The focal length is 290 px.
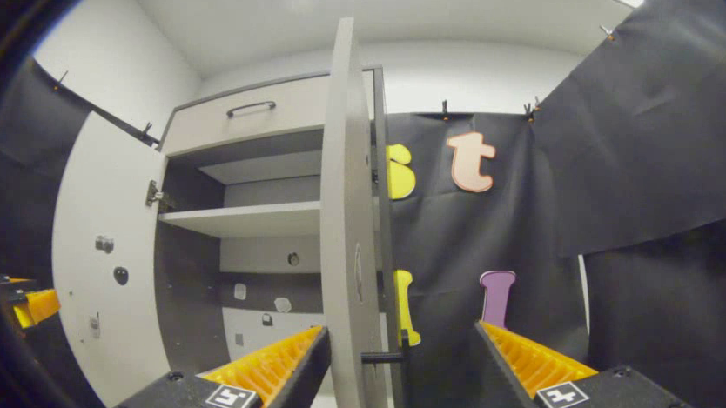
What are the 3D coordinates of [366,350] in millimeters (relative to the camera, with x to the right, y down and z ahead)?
(-1, 126, 185)

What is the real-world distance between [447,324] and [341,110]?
0.835m

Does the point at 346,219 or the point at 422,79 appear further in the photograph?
the point at 422,79

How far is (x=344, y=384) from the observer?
5.20 inches

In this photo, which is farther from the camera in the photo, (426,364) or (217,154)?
(426,364)

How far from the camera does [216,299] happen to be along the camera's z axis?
0.596 metres

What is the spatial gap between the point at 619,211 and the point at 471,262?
50.0cm

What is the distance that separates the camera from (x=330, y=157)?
176 mm

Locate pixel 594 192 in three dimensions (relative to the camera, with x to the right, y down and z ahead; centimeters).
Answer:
(67.3, -4.9, 60.3)

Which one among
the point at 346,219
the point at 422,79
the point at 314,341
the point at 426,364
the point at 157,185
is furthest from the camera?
the point at 422,79

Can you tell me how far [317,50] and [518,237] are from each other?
2064mm

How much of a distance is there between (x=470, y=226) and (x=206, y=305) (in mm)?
822

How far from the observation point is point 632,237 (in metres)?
0.445

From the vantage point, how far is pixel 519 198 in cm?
85.3

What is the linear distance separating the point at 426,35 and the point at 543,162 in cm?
164.9

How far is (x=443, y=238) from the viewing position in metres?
0.853

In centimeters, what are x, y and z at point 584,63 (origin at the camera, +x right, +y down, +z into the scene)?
(67.2, -52.5, 55.4)

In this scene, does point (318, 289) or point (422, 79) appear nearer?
point (318, 289)

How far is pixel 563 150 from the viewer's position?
29.65 inches

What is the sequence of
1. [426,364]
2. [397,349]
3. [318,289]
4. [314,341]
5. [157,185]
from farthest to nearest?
[426,364], [318,289], [157,185], [397,349], [314,341]

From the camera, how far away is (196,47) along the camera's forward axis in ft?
5.058

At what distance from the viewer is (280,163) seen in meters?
0.595

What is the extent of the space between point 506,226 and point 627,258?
1.413 feet
